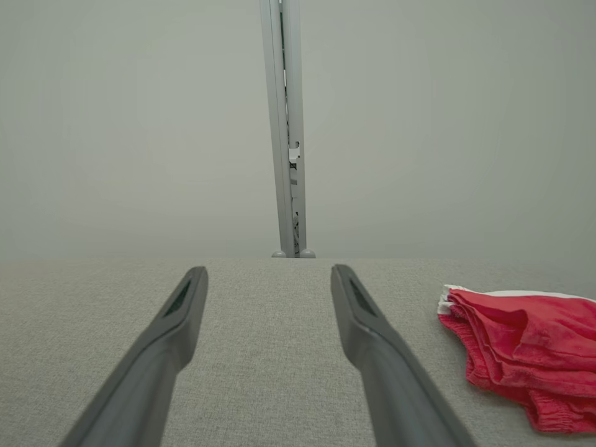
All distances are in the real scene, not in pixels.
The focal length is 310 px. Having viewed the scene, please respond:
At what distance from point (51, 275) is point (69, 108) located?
0.436 m

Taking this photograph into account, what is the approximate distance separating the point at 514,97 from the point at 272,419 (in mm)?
675

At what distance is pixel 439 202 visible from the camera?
685 mm

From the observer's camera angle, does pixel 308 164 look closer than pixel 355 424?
No

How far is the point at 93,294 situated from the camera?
0.369 metres

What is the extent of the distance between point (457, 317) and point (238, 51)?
1.930 ft

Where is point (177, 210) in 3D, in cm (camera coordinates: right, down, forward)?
(-29.4, -3.0, 72.8)

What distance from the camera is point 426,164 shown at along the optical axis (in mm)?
658

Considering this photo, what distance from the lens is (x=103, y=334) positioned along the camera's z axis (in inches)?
11.54

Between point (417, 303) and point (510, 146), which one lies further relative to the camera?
point (510, 146)

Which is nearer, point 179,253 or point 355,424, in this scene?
point 355,424

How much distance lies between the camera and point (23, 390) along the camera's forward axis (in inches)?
9.05

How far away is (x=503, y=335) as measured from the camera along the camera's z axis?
22.9 centimetres

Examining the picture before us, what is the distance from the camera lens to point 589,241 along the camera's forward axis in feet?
2.232

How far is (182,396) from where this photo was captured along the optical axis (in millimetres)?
228

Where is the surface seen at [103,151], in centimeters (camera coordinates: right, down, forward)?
(-46.1, -17.1, 68.4)

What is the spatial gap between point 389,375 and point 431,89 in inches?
25.61

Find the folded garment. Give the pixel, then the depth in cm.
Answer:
[550, 347], 21.1 cm
